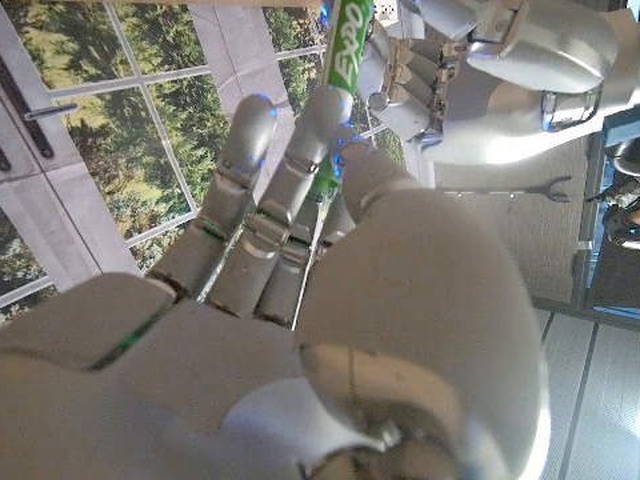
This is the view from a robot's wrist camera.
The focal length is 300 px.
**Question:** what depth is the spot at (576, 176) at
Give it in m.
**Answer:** around 1.506 meters

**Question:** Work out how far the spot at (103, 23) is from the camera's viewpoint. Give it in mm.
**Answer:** around 405 millimeters

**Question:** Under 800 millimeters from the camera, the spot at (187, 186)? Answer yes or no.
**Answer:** yes

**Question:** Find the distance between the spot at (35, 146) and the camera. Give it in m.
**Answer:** around 0.367 meters

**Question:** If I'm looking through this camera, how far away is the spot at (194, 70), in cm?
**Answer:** around 49.1 centimeters

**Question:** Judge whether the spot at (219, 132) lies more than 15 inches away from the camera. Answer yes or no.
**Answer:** yes

